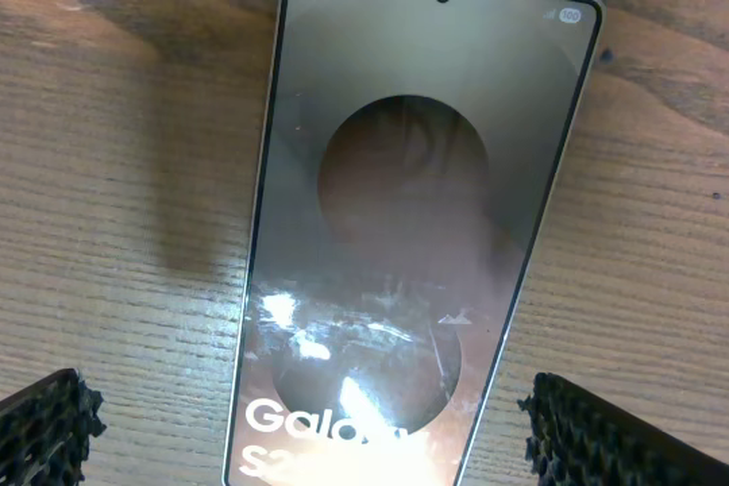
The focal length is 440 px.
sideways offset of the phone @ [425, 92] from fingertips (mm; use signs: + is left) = -28
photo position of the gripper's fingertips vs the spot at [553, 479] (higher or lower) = higher
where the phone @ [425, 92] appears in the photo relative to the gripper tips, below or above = above
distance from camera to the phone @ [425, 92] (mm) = 110
